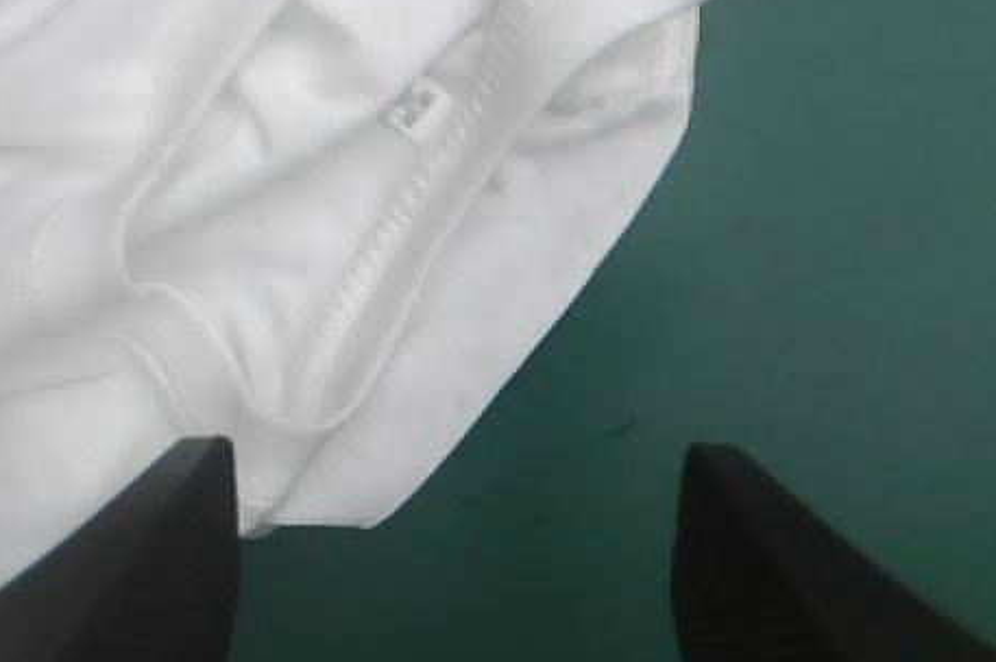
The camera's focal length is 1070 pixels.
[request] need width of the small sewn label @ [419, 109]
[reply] Around 1.4 centimeters across.
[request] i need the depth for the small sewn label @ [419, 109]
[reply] About 26.4 centimeters.
